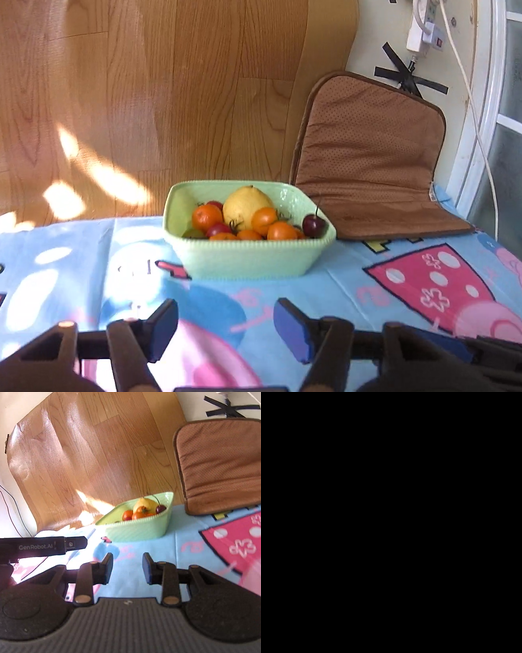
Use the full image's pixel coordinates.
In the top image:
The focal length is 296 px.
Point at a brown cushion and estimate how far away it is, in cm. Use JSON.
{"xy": [369, 154], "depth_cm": 47.1}
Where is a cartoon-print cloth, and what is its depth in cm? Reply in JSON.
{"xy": [341, 292], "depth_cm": 28.1}
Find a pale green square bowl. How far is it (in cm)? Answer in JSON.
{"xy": [247, 259], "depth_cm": 26.9}
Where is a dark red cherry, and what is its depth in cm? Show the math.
Pixel: (311, 225)
Endpoints: (302, 221), (324, 233)
Size in the image = √((324 - 302)² + (233 - 221)²) = 25 px
Real size ≈ 2.6 cm
Depth = focal length · real size / size in the image = 296 · 2.6 / 25 = 30.8 cm
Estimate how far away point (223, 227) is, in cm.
32.8
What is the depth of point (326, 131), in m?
0.430
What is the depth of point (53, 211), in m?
0.379
